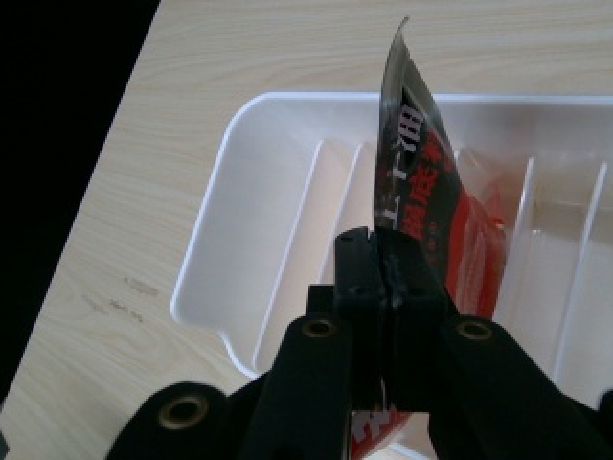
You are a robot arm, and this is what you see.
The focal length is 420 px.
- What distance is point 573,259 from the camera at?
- 19.9 centimetres, roughly.
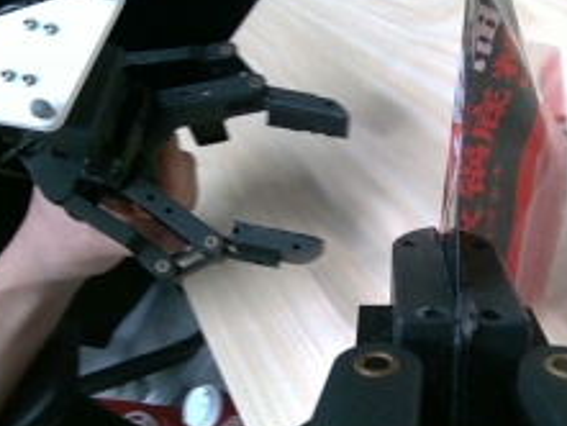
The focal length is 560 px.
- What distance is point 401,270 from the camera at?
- 9.2 centimetres, roughly.
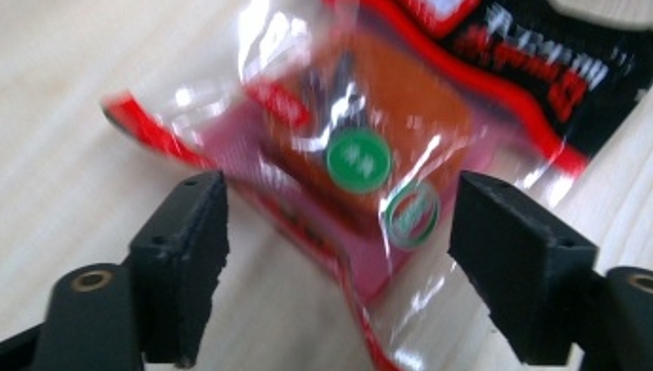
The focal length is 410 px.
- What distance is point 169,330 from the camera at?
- 6.6 centimetres, roughly.
